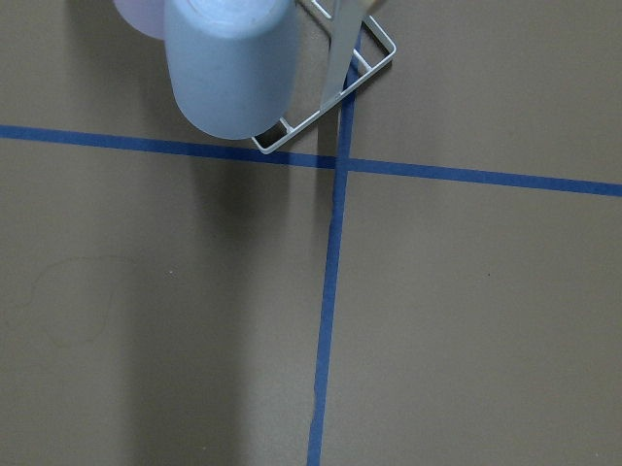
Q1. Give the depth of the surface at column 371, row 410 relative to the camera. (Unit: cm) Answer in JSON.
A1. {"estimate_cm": 35.7}

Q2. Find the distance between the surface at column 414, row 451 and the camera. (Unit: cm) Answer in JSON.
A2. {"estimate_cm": 35.8}

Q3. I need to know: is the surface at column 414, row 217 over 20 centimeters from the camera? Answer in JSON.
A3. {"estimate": true}

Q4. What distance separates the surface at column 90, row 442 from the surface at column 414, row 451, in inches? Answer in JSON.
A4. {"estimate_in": 10.0}

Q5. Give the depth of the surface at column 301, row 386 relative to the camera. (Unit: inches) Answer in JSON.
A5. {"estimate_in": 14.0}

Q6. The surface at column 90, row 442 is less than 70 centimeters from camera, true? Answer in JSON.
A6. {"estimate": true}

